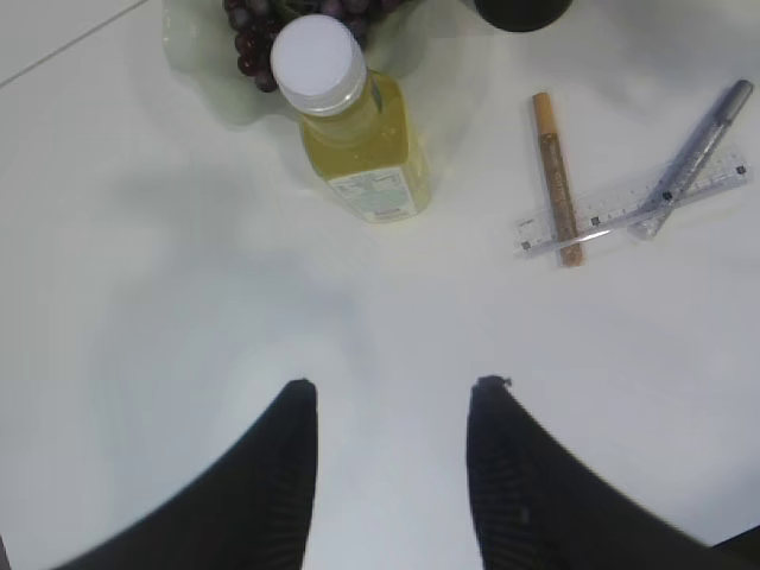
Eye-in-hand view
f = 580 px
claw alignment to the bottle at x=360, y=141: left 0.014 m, up 0.024 m
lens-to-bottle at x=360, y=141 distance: 0.304 m
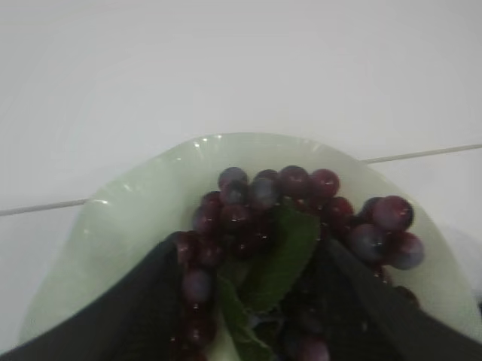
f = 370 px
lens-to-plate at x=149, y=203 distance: 0.219 m
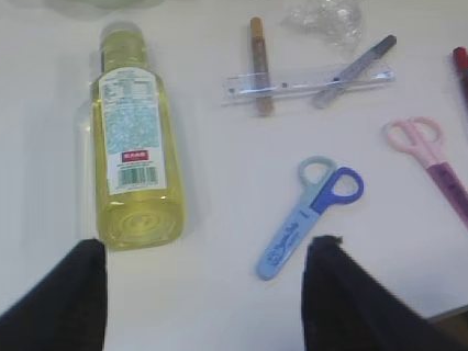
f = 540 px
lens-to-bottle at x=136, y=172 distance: 0.360 m
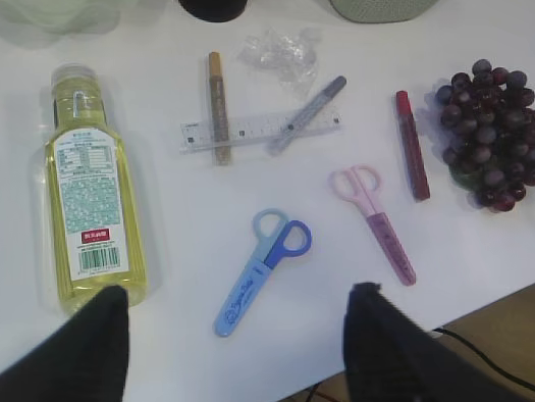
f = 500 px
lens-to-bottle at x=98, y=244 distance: 0.340 m
